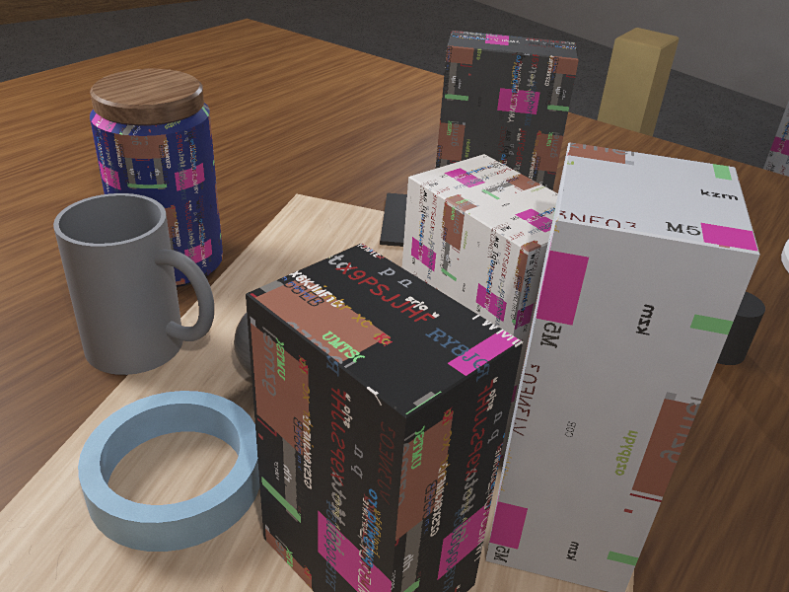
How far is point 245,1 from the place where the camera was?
12.664 ft

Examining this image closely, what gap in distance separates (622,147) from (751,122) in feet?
7.60

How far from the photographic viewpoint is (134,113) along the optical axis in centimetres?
50.2

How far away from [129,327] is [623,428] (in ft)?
1.03

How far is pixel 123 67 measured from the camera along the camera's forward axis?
3.246 feet

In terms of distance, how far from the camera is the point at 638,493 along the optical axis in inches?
13.50

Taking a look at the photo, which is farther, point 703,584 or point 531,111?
point 531,111

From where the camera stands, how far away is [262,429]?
0.35 m

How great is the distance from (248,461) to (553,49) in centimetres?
34.0

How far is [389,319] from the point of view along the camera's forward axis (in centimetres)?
29.8

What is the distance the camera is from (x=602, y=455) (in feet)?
1.10

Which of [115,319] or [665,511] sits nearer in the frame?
[665,511]

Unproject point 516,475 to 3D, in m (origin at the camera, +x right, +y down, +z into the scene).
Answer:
(0.058, 0.086, 0.356)

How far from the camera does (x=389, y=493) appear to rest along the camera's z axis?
283 mm

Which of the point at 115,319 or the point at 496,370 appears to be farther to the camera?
the point at 115,319

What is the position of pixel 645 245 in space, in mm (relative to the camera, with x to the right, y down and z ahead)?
(92, -19, 274)
